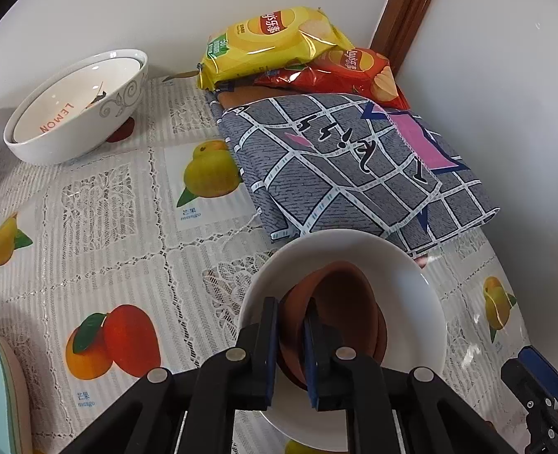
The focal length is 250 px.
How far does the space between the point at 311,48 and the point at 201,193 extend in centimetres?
20.4

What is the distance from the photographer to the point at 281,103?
22.7 centimetres

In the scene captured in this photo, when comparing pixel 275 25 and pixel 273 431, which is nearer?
pixel 273 431

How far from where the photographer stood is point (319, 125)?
0.224 metres

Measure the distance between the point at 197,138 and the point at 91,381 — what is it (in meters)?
0.245

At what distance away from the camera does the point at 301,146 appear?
198 mm

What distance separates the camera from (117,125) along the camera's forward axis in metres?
0.208

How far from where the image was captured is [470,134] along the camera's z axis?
0.331m

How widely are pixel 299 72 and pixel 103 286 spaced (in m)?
0.317

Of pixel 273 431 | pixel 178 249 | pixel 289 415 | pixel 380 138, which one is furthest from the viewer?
pixel 380 138

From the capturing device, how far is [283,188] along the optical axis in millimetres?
174

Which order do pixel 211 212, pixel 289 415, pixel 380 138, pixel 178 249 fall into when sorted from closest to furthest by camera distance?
pixel 289 415
pixel 178 249
pixel 211 212
pixel 380 138

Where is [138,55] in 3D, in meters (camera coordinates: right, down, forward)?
(-0.176, -0.216, 0.226)

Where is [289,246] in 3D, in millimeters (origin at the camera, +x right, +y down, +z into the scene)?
(5, 10, 132)

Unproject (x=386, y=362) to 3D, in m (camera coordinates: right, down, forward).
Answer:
(0.069, 0.087, 0.135)

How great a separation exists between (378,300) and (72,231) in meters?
0.254

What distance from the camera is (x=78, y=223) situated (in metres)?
0.176

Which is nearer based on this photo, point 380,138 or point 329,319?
point 329,319

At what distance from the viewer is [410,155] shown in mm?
239

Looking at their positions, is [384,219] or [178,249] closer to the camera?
[384,219]

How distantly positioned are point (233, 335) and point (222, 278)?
0.042 metres

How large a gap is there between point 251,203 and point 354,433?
191mm

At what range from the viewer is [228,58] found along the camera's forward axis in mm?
246
